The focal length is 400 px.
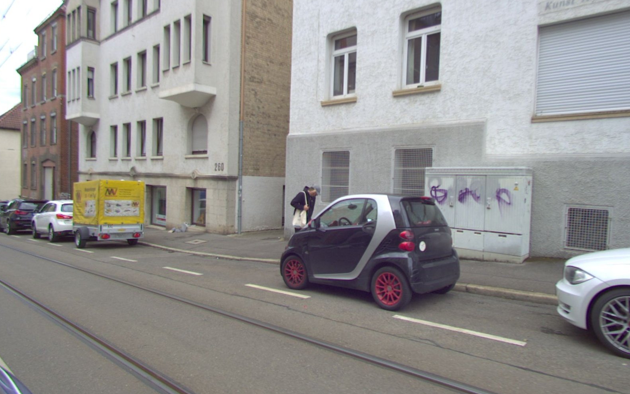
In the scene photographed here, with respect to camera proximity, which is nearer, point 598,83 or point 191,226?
point 598,83

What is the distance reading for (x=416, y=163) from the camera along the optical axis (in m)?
9.37

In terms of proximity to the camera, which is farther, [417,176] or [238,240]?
[238,240]

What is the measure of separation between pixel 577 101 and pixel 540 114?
0.62 meters

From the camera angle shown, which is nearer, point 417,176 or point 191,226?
point 417,176

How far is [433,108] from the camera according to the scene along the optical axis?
8879 mm

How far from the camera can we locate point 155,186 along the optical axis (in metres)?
18.4

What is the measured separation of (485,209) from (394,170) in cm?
261

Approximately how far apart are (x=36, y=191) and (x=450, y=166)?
3468cm

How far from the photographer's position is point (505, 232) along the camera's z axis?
287 inches

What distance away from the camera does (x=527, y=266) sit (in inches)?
272

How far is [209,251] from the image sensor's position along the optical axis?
39.1ft

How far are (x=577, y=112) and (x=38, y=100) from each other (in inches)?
1438

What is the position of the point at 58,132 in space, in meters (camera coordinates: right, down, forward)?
(-17.67, -4.32, 28.11)

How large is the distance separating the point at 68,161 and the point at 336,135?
2485cm

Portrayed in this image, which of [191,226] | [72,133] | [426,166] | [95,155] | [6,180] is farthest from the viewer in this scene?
[6,180]

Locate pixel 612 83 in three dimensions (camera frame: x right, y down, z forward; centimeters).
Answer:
(520, -192, 668)

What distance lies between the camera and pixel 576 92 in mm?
7093

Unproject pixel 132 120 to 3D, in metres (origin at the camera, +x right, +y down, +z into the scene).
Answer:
(-9.02, -3.66, 19.95)

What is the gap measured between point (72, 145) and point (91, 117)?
734 cm

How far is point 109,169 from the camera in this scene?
72.4 feet

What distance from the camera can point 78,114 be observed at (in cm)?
2263

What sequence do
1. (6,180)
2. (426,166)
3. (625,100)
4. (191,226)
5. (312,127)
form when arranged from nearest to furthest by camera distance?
(625,100) → (426,166) → (312,127) → (191,226) → (6,180)
